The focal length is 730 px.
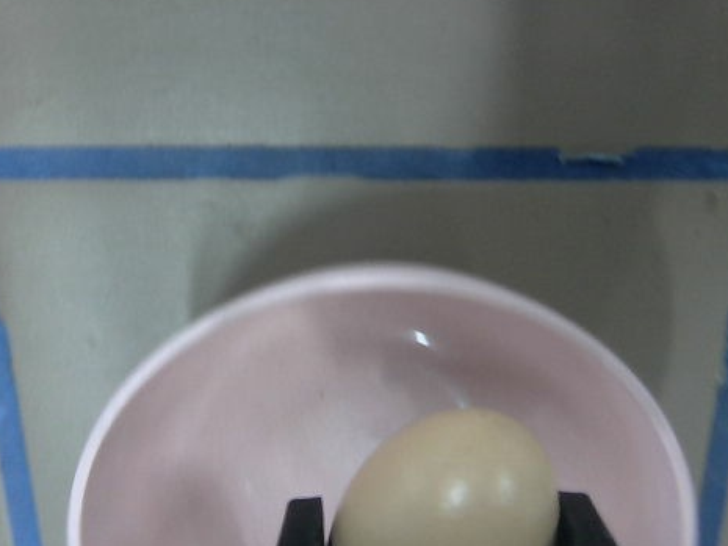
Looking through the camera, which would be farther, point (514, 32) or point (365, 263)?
point (365, 263)

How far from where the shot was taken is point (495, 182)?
216mm

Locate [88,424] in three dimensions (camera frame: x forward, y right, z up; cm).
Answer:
(24.1, -9.1, -5.0)

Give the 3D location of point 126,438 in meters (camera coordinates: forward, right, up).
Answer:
(0.178, -0.058, -0.040)

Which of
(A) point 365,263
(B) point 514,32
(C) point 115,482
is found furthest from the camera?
(A) point 365,263

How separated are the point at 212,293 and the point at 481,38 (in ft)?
0.362

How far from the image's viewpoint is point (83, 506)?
0.170 meters

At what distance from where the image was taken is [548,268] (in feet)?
0.733

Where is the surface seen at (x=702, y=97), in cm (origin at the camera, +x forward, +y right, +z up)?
(20.8, 9.8, 5.1)

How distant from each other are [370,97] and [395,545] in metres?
0.125

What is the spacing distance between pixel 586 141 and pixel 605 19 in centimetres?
3.4

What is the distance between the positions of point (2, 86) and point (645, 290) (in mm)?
201

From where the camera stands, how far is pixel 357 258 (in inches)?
8.79

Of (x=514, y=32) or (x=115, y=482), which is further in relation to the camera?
(x=514, y=32)

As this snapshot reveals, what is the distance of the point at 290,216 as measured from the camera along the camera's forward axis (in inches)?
8.65

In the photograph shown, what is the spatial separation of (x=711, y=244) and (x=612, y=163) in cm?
4.1

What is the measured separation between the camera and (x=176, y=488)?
21.1 centimetres

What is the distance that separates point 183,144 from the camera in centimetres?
21.4

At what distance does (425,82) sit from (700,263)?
0.334 feet

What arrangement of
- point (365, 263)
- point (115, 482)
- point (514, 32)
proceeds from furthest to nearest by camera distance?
1. point (365, 263)
2. point (514, 32)
3. point (115, 482)

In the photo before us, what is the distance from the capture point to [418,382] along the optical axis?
0.736ft

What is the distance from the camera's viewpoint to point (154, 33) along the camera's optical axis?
205mm

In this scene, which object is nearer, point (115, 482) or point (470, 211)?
point (115, 482)
